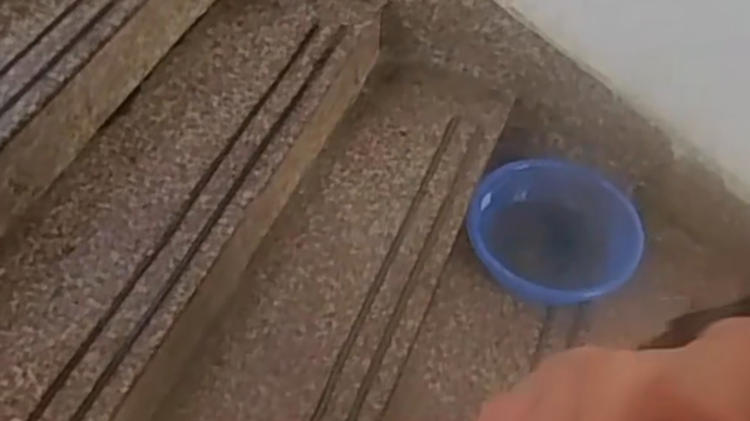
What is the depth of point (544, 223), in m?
1.44
